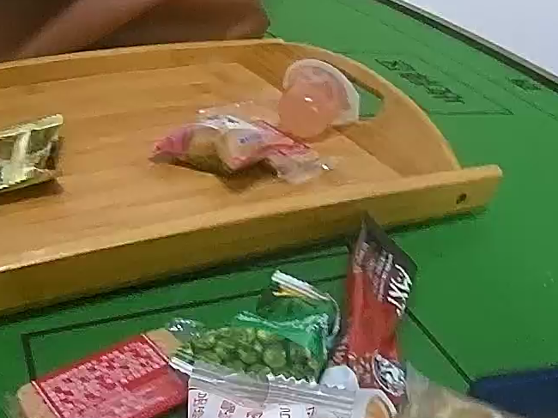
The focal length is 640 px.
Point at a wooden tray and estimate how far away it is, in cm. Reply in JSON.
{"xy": [128, 274], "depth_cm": 25.9}
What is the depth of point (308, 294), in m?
0.249
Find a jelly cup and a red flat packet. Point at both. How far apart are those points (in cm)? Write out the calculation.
Jelly cup: pixel (317, 102), depth ≈ 37.9 cm
Red flat packet: pixel (102, 394), depth ≈ 21.1 cm
Offset across the image ≈ 17.6 cm
Depth offset = 37.9 − 21.1 = 16.8 cm
Straight-line distance = √(offset across the image² + depth offset²) = √(17.6² + 16.8²) = 24.3 cm
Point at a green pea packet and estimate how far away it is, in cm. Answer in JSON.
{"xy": [274, 342], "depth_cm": 21.7}
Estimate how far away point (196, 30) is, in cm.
47.8
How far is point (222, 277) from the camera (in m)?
0.282
